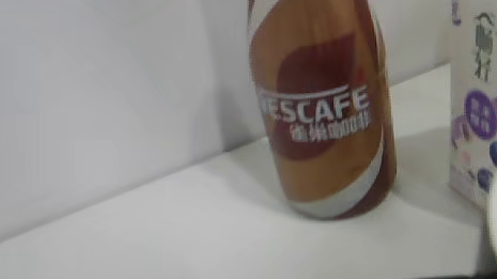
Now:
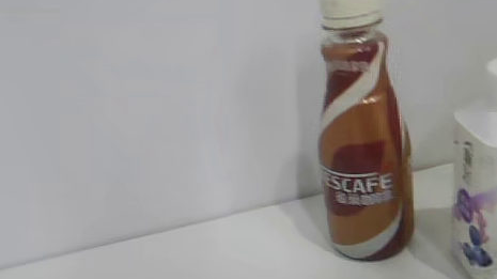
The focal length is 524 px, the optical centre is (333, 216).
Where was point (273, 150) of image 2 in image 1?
[179, 87]
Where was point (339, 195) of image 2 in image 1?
[294, 129]
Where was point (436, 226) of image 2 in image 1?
[419, 157]
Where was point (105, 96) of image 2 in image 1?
out of view
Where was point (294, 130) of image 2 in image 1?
[205, 56]
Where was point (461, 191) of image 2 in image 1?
[472, 96]
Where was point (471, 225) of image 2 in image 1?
[495, 141]
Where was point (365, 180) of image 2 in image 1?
[331, 99]
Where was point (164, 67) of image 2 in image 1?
out of view
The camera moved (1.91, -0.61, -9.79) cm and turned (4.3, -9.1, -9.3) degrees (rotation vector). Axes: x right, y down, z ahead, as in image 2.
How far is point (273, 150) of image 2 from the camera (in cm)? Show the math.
In image 1: (179, 87)
Lens distortion: small
With the camera's turn undone = (179, 87) rotated by (-4.3, 9.1, 9.3) degrees = (286, 116)
Disparity in y = 116 - 150 = -34 px
Pixels from centre = 116 - 216 = -100 px
Depth = (focal length * move down - pixels from centre * move ahead) / disparity = (524 * (-0.61) - (-100) * (-9.79)) / (-34) = (-319.64 - 979) / (-34) = -1298.64 / (-34) = 38.2 cm
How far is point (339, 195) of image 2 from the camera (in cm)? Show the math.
In image 1: (294, 129)
Lens distortion: small
With the camera's turn undone = (294, 129) rotated by (-4.3, 9.1, 9.3) degrees = (388, 170)
Disparity in x = 388 - 339 = 49 px
Pixels from centre = 388 - 333 = 55 px
Depth = (focal length * move right - pixels from centre * move ahead) / disparity = (524 * 1.91 - 55 * (-9.79)) / 49 = (1000.84 - (-538.45)) / 49 = 1539.29 / 49 = 31.4 cm
